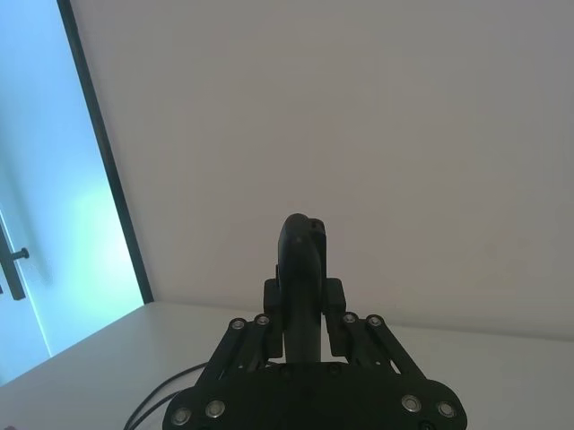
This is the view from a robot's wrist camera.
Q: hey which is further back, the point at (199,236) or the point at (554,166)
Reply in plain English.
A: My answer is the point at (199,236).
Q: Need the camera-distance difference: the point at (108,287) minus the point at (129,214). Use centimetres. Reply in plain English.
A: 26.5 centimeters.
Q: Which lies at a shorter distance from the camera: the point at (517,323) or the point at (173,134)? Reply in plain English.
A: The point at (517,323) is nearer the lens.
Q: Camera-to-point at (357,205) range? Use centimetres. Reply in plain English.
A: I'd say 50.4 centimeters.
